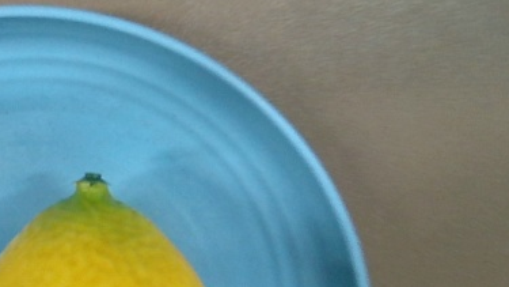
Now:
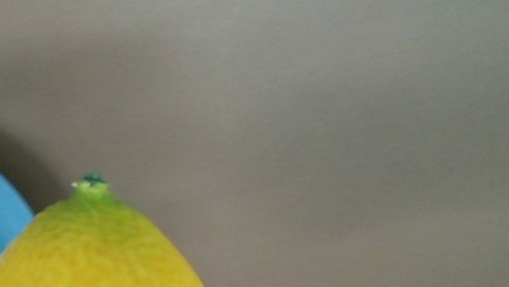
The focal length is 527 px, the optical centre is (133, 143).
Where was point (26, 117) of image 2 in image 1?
[292, 51]
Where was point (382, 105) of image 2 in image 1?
out of view
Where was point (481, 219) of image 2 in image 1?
out of view
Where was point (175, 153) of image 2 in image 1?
out of view
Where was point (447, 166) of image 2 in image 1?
out of view
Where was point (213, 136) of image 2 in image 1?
out of view
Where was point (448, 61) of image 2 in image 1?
out of view
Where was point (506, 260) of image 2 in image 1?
out of view
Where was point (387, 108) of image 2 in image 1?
out of view
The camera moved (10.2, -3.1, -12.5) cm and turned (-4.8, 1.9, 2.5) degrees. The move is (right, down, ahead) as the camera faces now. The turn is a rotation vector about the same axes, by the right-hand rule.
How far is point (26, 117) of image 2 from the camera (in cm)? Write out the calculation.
Same point in image 1: (292, 51)
Lens distortion: small
Corrected for the turn = (292, 51) rotated by (4.8, -1.9, -2.5) degrees = (271, -1)
Disparity in x = 271 − 26 = 245 px
Pixels from centre = 271 − 133 = 138 px
Depth = (focal length × move right − pixels from centre × move ahead) / disparity = (527 × 10.2 − 138 × (-12.5)) / 245 = (5375.4 − (-1725)) / 245 = 7100.4 / 245 = 29.0 cm
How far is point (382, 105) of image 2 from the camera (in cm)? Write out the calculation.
Same point in image 1: out of view, so can't triangulate
Depth ≈ 29.0 cm
